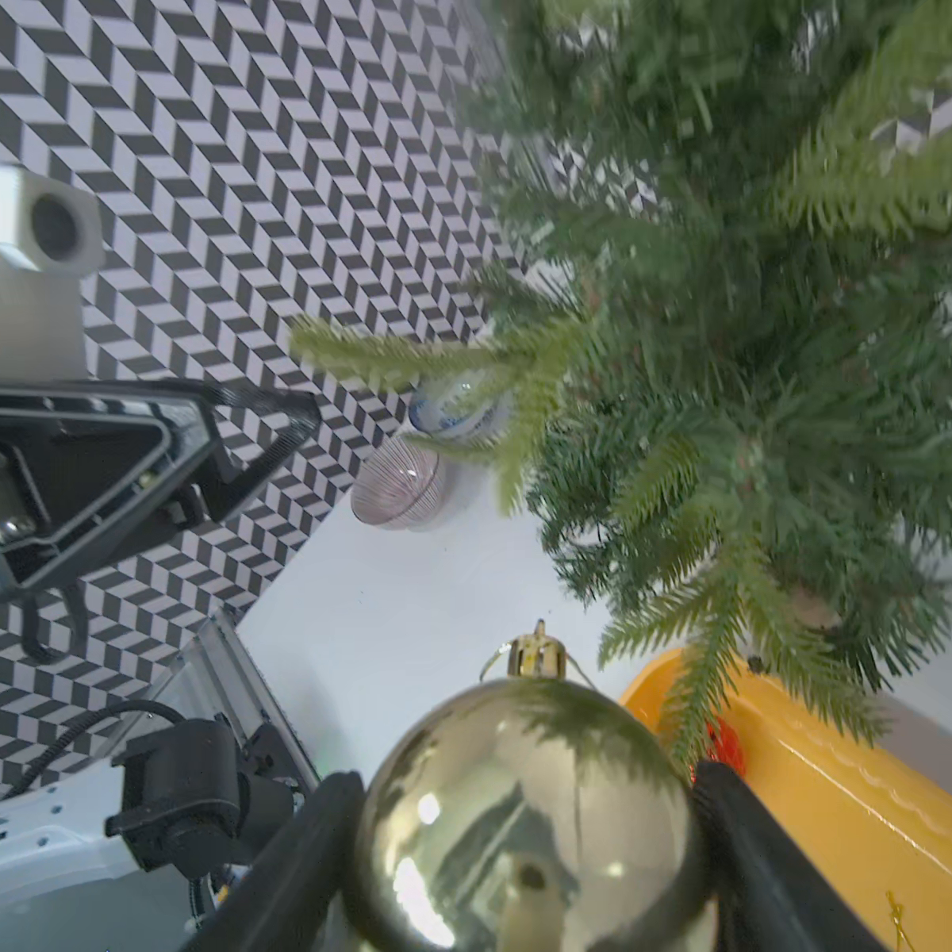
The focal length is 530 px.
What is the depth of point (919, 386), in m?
0.154
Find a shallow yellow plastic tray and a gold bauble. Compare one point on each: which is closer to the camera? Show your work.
Shallow yellow plastic tray: at (881, 831), depth ≈ 29.0 cm
Gold bauble: at (527, 838), depth ≈ 6.6 cm
Depths: 6.6 < 29.0
Answer: gold bauble
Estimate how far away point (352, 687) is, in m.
0.496
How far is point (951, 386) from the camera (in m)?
0.152
